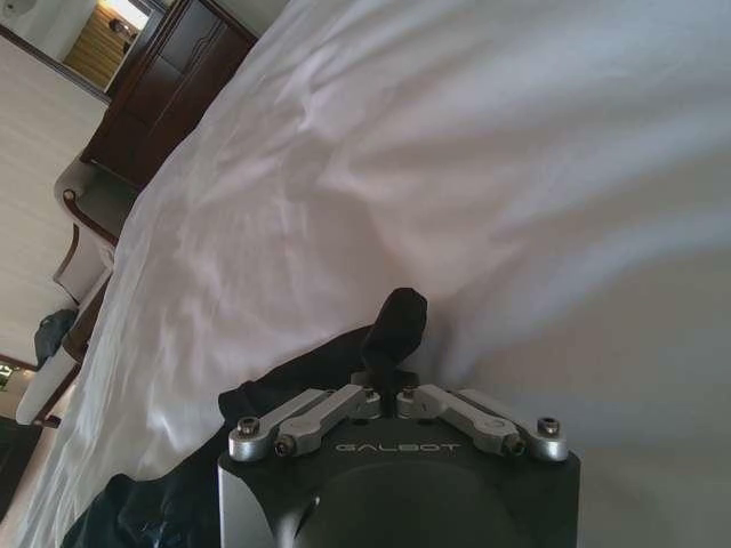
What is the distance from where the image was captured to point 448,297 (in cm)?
21.9

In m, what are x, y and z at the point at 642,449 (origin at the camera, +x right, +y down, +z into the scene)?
(0.084, 0.051, 0.133)

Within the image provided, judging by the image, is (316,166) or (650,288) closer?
(650,288)

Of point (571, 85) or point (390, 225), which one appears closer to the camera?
point (571, 85)

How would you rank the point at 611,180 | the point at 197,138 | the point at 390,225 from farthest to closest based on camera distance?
1. the point at 197,138
2. the point at 390,225
3. the point at 611,180

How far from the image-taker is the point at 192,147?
1039 millimetres

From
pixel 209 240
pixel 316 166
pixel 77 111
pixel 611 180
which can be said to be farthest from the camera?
pixel 77 111

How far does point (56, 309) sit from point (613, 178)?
4.21 metres

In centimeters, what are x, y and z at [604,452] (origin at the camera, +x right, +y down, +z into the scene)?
(7.7, 5.5, 14.0)

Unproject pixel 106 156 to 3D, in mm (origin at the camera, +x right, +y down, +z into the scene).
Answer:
(-1477, -707, 2582)

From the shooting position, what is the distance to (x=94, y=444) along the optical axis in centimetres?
46.7

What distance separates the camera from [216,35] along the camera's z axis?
2.37m

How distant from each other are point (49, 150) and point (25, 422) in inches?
75.53

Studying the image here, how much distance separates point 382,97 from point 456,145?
0.392 feet

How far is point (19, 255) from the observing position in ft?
10.62

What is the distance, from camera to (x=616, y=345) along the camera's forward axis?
0.15 metres

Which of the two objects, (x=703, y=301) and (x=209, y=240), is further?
(x=209, y=240)

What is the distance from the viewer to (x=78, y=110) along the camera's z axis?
2.82 meters

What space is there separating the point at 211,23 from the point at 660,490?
9.037ft

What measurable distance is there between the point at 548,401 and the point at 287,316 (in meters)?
0.19

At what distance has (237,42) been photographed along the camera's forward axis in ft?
7.89

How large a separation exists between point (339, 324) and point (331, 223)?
9.1 centimetres

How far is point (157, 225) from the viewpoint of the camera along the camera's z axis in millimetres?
818
